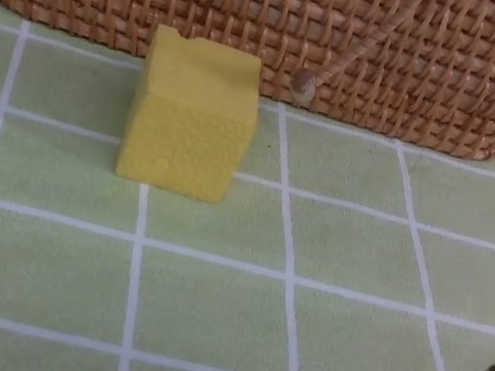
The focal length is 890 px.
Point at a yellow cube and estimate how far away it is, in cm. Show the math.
Location: (193, 112)
Edge pixels: (171, 190), (215, 43)
Size in pixels = sqrt((215 - 171)^2 + (190 - 43)^2) = 153 px
True size ≈ 4.6 cm
Depth = focal length * true size / size in pixels = 890 * 4.6 / 153 = 26.8 cm
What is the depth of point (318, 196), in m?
0.30
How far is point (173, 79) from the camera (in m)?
0.25
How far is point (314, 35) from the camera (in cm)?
29.6
